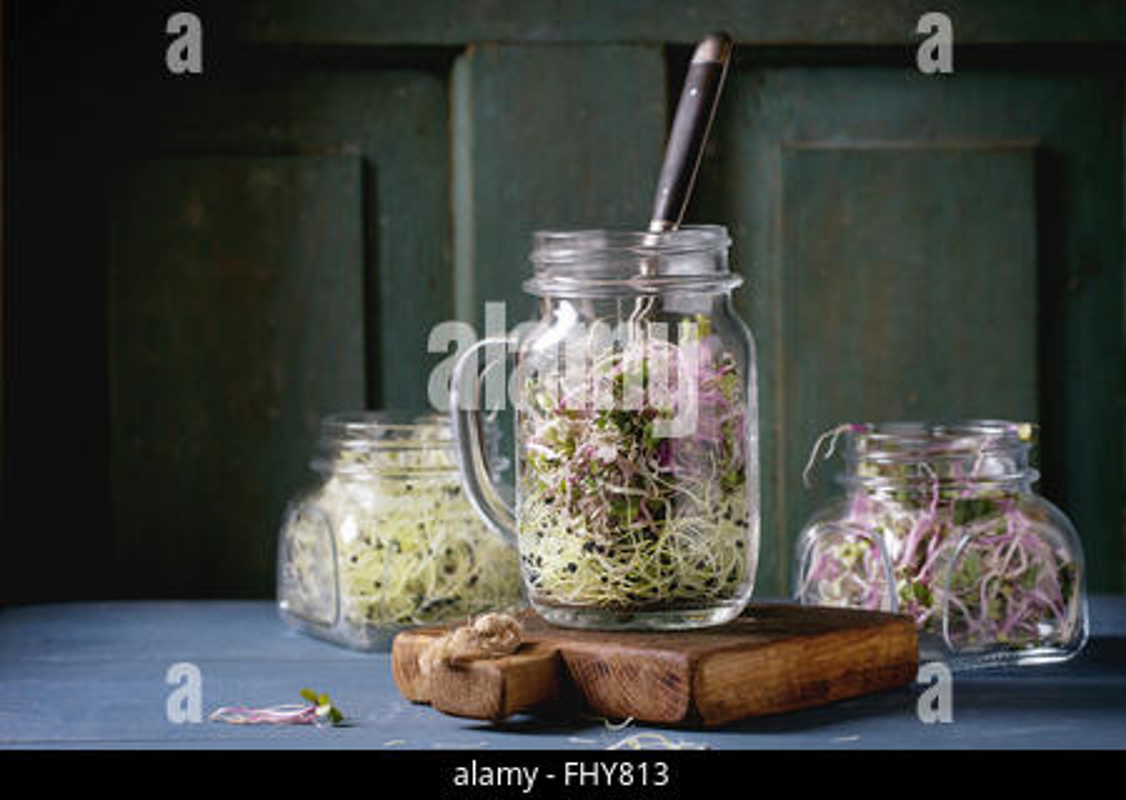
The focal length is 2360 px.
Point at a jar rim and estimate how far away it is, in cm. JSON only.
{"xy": [631, 261], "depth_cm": 80.5}
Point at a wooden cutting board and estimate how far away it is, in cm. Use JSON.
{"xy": [674, 668], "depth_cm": 75.1}
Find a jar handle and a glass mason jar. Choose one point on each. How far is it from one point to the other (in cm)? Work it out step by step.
Jar handle: at (476, 446), depth ≈ 84.6 cm
Glass mason jar: at (626, 431), depth ≈ 78.4 cm
Gap in the image plane ≈ 5.2 cm
Depth gap = 84.6 - 78.4 = 6.2 cm
Straight-line distance = √(gap in the image plane² + depth gap²) = √(5.2² + 6.2²) = 8.1 cm
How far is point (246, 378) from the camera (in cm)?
110.7
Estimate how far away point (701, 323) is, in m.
0.807
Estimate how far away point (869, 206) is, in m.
1.104
